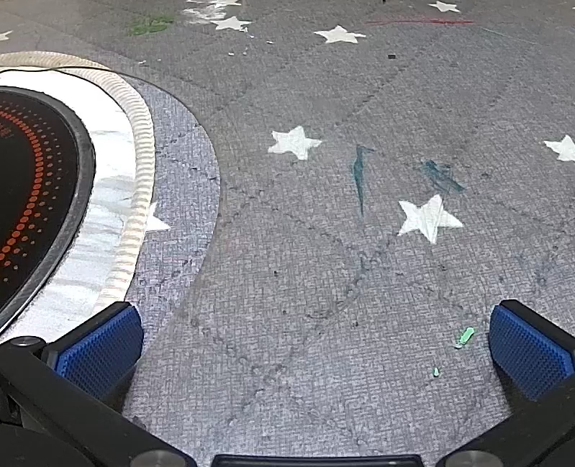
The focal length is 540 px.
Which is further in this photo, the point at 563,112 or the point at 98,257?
the point at 563,112

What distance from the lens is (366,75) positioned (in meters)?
0.261

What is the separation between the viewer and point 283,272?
16.8cm

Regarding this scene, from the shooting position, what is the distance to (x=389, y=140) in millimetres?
220

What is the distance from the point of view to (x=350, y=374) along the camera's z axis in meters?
0.140

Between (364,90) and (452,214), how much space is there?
9.4 centimetres

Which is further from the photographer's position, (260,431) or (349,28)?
(349,28)

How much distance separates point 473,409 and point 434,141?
0.124 meters

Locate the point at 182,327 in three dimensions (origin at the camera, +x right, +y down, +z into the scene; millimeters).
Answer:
(-30, 27, 152)

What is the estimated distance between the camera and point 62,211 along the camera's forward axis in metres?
0.190

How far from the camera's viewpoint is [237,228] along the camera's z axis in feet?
0.598

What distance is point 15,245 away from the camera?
0.582 feet

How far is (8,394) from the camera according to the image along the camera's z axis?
0.076m

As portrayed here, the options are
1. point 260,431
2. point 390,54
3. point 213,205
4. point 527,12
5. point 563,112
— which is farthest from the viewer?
point 527,12

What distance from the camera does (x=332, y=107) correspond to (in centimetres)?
23.9

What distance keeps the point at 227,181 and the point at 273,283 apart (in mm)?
54

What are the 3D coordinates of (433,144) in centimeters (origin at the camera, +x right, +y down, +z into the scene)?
(6.1, -3.7, 21.7)

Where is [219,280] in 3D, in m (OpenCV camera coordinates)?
(-0.021, 0.015, 0.166)

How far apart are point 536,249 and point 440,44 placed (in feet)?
0.556

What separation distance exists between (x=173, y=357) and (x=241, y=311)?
2.5cm

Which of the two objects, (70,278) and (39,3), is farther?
(39,3)

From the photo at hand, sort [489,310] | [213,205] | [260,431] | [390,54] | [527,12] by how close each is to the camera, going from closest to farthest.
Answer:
1. [260,431]
2. [489,310]
3. [213,205]
4. [390,54]
5. [527,12]

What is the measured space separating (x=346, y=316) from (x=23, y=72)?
0.243m
